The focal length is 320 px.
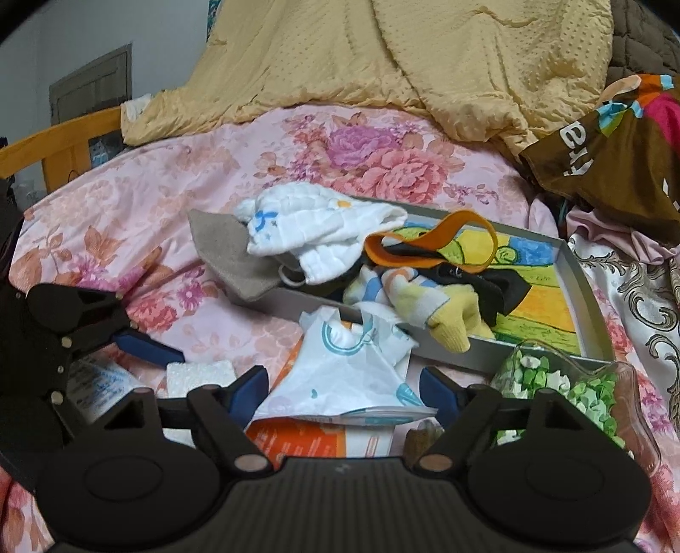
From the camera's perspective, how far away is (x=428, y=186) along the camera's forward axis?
1.573 feet

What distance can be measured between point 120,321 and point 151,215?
231mm

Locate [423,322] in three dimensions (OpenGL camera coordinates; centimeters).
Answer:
(4.7, -1.6, -18.1)

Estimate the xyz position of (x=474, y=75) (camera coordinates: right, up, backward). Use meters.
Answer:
(0.305, 0.516, -0.561)

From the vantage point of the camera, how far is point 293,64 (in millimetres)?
583

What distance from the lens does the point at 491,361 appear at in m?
0.200

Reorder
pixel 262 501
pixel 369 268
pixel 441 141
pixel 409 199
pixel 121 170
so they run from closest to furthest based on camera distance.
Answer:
pixel 262 501 < pixel 369 268 < pixel 121 170 < pixel 409 199 < pixel 441 141

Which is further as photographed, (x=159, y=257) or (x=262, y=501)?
(x=159, y=257)

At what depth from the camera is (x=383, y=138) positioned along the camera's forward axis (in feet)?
1.718

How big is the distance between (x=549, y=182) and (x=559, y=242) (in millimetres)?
152

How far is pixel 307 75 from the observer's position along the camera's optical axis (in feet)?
1.898

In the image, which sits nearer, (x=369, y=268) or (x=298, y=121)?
(x=369, y=268)

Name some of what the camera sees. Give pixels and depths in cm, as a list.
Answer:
- grey tray [590,297]: 24.1 cm

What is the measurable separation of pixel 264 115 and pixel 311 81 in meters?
0.132

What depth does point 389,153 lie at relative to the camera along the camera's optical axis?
1.678ft

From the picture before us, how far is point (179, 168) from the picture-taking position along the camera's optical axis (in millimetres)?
415

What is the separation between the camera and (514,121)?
0.430 m

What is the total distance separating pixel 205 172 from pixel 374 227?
0.315 meters
